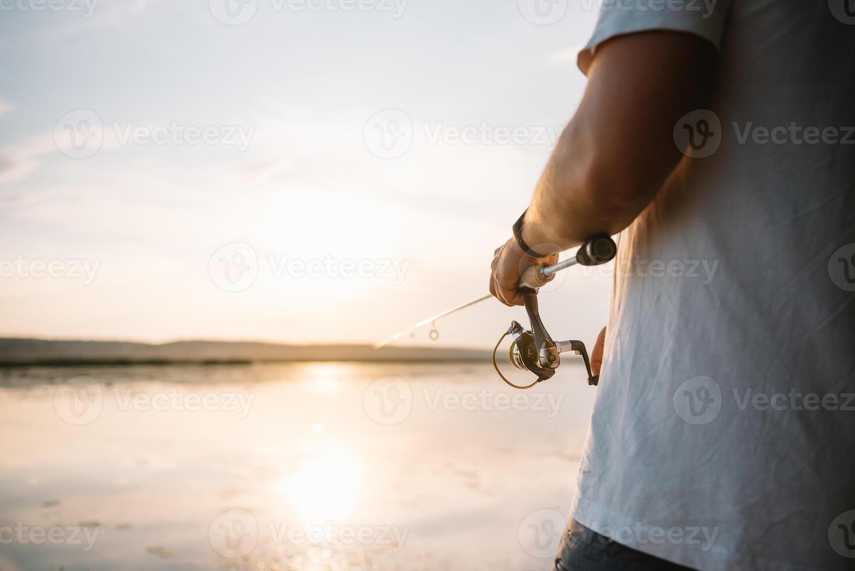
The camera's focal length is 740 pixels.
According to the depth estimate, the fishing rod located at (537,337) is 143.9 cm from the camera.
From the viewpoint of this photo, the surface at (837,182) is 89.7 cm away.
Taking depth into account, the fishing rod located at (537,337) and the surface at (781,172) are 63.0 cm apart.
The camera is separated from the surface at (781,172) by 89.9 cm.
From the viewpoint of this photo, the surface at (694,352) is 91.8 cm away.
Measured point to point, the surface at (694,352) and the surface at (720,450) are 12.3 cm apart.
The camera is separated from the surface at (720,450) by 90.2 cm.
